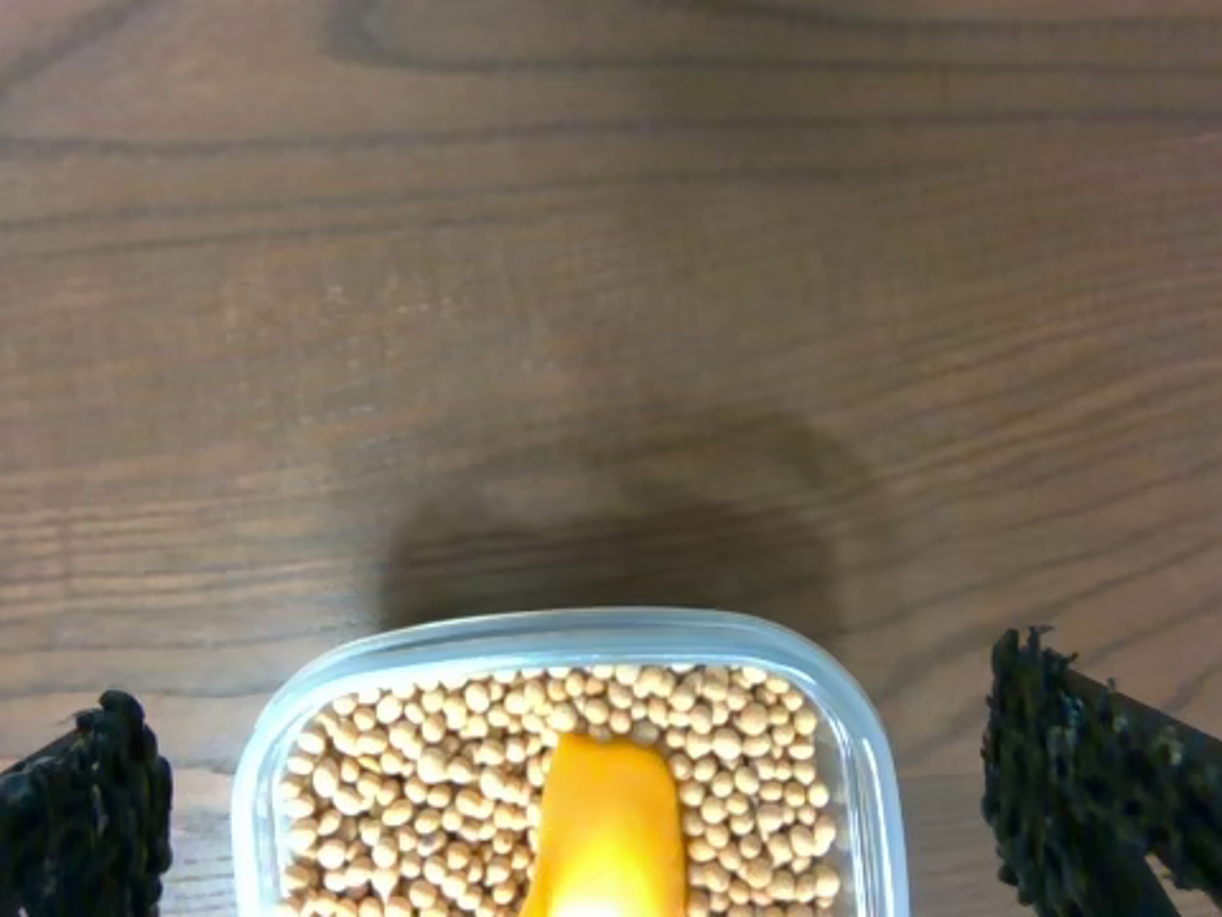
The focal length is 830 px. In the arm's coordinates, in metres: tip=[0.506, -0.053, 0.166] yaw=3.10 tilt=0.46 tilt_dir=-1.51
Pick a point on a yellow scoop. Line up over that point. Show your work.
Yellow scoop: pixel (612, 874)
Spot straight below the gripper: (567, 609)
Error right in the picture ≈ 0.011 m
Error up in the picture ≈ -0.058 m
Picture right, in the arm's axes = (cos(yaw), sin(yaw)) = (cos(3.10), sin(3.10)) = (-0.999, 0.042)
Picture up, in the arm's axes = (-sin(yaw), cos(yaw)) = (-0.042, -0.999)
Move = error right * picture right + error up * picture up = 0.011 * (-0.999, 0.042) + (-0.058) * (-0.042, -0.999) = (-0.009, 0.058) m
New position = tip + move = (0.506, -0.053) + (-0.009, 0.058) = (0.497, 0.005) m
Length of the move = sqrt((-0.009)^2 + 0.058^2) = 0.059 m
Lined up before moving (within 0.02 m)? 0.059 >= 0.02, so no
